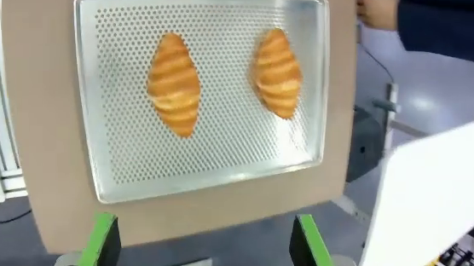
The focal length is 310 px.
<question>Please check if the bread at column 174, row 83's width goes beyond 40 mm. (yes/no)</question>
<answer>yes</answer>
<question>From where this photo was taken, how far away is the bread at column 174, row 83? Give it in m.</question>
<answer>0.401 m</answer>
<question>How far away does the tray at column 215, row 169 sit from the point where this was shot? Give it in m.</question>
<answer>0.505 m</answer>
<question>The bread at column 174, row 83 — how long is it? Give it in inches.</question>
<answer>5.5 in</answer>
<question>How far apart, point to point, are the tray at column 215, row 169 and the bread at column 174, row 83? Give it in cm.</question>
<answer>17.3 cm</answer>
